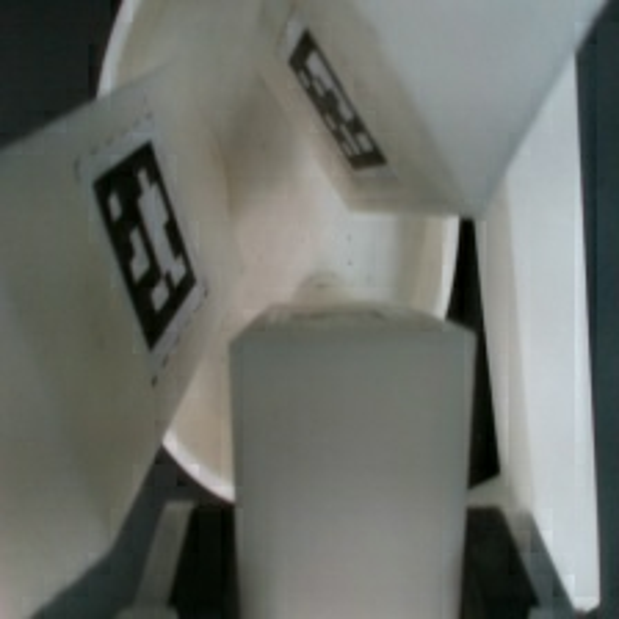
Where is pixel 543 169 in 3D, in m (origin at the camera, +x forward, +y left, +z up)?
(0.121, -0.063, 0.021)

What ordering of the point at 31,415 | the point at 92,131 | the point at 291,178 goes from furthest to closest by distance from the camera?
the point at 291,178 > the point at 92,131 > the point at 31,415

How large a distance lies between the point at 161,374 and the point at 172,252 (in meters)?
0.02

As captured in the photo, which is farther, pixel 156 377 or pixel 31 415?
pixel 156 377

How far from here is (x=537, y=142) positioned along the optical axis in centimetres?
12.0

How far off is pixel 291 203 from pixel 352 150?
0.05 metres

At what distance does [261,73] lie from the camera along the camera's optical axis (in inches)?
5.41

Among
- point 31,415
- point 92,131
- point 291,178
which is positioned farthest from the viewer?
point 291,178

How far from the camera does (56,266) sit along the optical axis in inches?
2.76

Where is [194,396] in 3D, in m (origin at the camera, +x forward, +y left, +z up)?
(0.152, 0.041, -0.018)

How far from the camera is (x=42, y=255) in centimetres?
6.8

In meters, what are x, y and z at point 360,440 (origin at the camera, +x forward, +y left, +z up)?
(0.070, -0.008, -0.012)

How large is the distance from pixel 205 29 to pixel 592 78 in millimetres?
128

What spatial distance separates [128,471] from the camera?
7.4 centimetres

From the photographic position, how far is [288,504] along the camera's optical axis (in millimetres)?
71

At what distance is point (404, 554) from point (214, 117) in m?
0.10

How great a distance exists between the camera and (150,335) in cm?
8.8

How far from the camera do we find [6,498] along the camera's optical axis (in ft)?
0.21

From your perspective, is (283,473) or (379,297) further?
(379,297)

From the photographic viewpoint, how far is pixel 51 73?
0.462ft

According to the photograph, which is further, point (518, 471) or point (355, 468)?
point (518, 471)

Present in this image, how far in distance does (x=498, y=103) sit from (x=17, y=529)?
0.08 metres

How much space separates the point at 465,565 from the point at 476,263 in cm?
9.3
